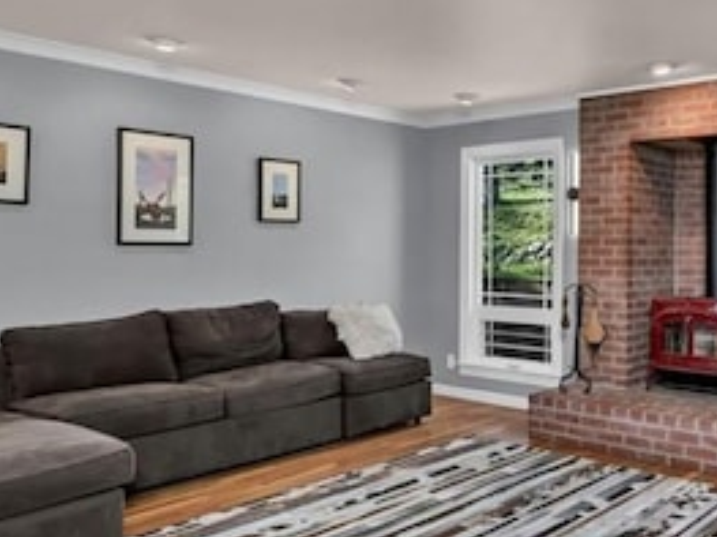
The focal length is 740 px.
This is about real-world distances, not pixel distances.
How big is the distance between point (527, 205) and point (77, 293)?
3175mm

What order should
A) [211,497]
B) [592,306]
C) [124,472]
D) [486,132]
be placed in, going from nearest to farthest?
[124,472]
[211,497]
[592,306]
[486,132]

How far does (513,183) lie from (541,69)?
1635 millimetres

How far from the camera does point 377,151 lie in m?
6.40

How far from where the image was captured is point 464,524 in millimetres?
3431

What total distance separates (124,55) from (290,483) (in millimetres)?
2764

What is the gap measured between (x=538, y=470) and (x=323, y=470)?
1232mm

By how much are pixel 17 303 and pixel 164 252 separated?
0.88 metres

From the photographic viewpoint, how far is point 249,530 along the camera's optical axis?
3620 mm

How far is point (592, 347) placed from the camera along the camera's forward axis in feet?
16.8

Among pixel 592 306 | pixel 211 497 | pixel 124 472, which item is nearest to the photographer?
pixel 124 472

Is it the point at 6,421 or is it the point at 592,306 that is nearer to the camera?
the point at 6,421

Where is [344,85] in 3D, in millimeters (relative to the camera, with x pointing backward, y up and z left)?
(-5445, 1301, 42)

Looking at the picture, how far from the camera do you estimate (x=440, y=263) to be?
6606 mm

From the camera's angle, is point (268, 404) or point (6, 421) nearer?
point (6, 421)

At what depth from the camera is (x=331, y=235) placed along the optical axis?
20.2 feet

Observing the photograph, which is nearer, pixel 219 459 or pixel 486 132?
pixel 219 459

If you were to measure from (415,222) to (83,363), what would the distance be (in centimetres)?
300

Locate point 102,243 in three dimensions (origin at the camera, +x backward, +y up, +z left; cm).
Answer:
(-509, 16, 145)

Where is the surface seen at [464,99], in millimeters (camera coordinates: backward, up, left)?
(-5639, 1298, -841)

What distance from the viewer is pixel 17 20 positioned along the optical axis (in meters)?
4.35

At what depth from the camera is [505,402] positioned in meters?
6.03

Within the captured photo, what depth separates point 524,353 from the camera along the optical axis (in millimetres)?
6030
